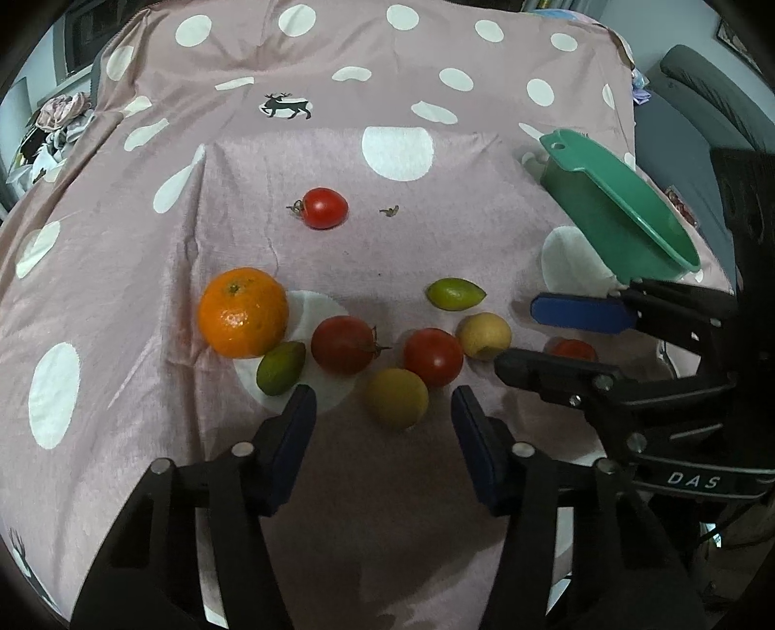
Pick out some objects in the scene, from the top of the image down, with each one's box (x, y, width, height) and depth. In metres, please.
- red tomato: [291, 188, 57, 42]; 0.173 m
- small green fruit: [426, 278, 60, 33]; 0.162 m
- yellow round fruit: [457, 313, 55, 48]; 0.145 m
- red tomato: [310, 315, 77, 61]; 0.128 m
- red tomato: [403, 328, 61, 60]; 0.129 m
- small green fruit: [256, 341, 51, 55]; 0.123 m
- yellow round fruit: [365, 368, 64, 62]; 0.116 m

